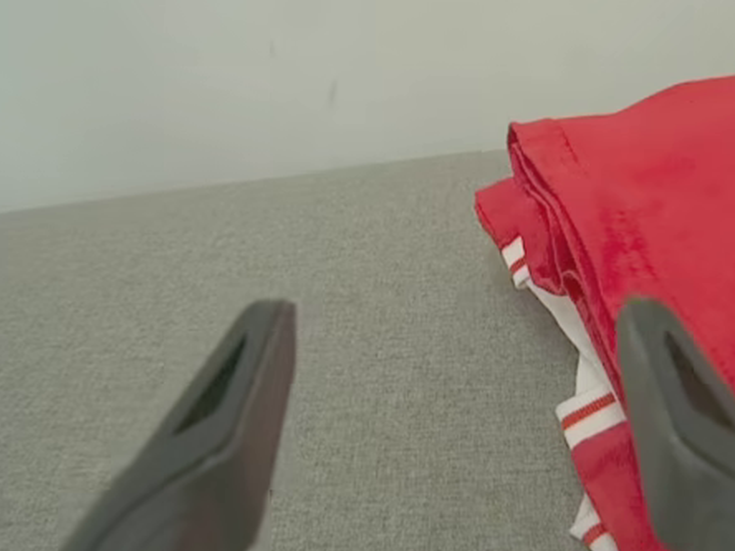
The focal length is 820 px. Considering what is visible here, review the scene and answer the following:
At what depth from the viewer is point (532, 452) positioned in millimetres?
251

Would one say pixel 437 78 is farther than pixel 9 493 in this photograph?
Yes

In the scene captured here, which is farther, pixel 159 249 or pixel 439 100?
pixel 439 100

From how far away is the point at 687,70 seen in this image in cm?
54.0

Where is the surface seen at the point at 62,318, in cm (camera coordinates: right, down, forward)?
(-13.1, 1.8, 37.5)

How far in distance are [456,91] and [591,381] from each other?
0.37 metres

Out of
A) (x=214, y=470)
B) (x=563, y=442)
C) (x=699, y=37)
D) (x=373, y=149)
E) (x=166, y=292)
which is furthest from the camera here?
(x=373, y=149)

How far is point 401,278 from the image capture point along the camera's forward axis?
1.123 ft

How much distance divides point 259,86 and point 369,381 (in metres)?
0.35

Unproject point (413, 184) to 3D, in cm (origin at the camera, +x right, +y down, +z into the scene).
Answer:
(2.4, -4.7, 41.9)

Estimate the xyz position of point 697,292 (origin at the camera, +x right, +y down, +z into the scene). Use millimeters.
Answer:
(83, 4, 197)

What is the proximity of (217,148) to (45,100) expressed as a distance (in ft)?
0.41

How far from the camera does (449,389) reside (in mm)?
280

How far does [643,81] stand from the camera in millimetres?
549

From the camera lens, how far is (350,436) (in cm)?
27.4

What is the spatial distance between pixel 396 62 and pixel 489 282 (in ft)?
0.93

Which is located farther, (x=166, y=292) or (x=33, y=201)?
(x=33, y=201)

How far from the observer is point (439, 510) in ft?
0.79

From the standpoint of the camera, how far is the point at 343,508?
25.1 cm

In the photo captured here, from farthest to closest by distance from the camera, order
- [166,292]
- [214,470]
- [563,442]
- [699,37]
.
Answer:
[699,37] → [166,292] → [563,442] → [214,470]

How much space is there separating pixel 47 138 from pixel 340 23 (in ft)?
0.79

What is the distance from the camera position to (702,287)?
198 millimetres

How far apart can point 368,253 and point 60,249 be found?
172 mm
